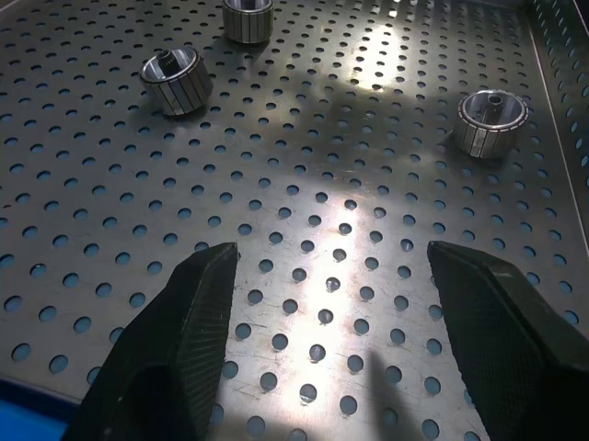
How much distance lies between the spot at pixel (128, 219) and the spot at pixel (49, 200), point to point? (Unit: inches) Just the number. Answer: 1.6
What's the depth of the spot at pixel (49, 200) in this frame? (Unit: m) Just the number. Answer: 0.167
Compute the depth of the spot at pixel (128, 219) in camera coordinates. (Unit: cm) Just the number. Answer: 16.4
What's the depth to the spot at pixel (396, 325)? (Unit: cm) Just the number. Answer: 14.4
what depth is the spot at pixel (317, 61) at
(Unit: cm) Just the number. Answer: 25.3
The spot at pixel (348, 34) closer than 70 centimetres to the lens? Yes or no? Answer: Yes.
